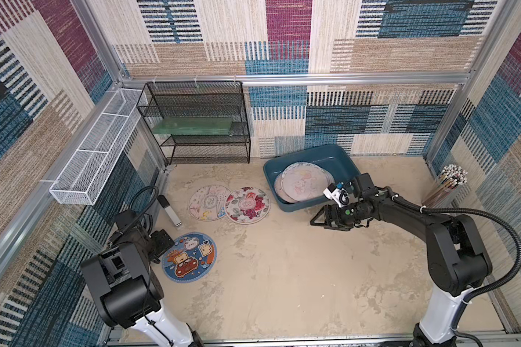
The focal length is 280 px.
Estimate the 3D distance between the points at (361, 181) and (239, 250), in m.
0.477
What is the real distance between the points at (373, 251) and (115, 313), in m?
0.763
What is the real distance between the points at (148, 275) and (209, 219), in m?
0.549
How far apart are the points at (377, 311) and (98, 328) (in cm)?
83.9
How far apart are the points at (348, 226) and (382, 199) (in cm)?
18.4
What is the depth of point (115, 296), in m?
0.473
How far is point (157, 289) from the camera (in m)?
0.502
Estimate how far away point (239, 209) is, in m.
1.065
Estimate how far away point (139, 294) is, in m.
0.480
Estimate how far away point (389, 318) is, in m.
0.821
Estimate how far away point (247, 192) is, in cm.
111.8
